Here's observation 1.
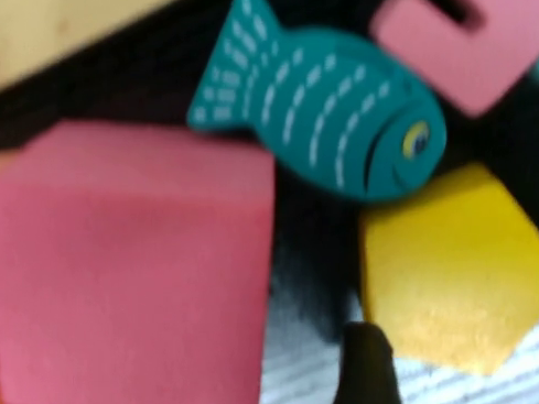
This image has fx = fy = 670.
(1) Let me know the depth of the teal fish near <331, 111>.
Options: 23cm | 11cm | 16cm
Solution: 11cm
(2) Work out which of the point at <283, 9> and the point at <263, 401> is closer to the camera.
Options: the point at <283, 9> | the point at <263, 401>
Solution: the point at <283, 9>
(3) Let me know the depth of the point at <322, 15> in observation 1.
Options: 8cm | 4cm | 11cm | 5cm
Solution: 11cm
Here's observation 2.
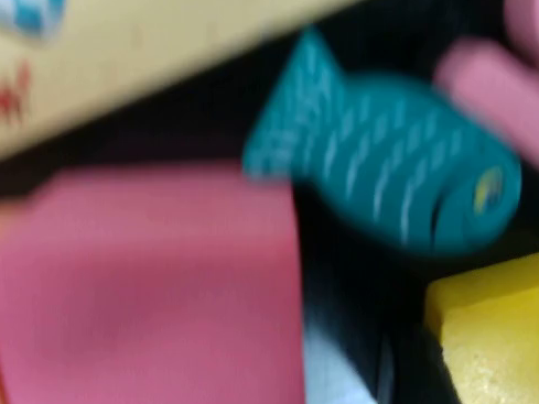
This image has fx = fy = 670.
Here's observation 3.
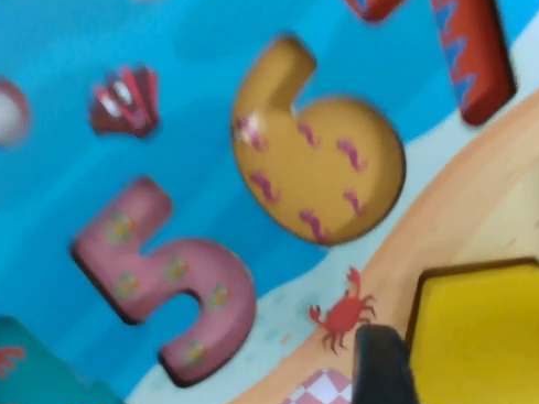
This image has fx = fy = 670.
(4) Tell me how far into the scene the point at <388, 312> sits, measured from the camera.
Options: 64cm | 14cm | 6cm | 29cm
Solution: 14cm
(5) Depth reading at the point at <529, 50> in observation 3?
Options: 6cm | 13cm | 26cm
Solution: 13cm
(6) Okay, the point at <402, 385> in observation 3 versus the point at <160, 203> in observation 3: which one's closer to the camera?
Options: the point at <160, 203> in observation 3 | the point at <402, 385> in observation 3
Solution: the point at <402, 385> in observation 3
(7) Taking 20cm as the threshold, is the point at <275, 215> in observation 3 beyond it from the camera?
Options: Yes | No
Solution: No
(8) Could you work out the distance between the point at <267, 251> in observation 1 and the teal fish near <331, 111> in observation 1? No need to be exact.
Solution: 3cm
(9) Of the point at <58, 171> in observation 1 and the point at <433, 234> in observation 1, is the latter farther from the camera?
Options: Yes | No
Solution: Yes
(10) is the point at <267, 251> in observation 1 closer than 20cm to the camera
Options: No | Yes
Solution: Yes
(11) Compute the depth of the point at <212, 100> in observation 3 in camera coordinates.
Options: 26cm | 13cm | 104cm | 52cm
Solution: 13cm
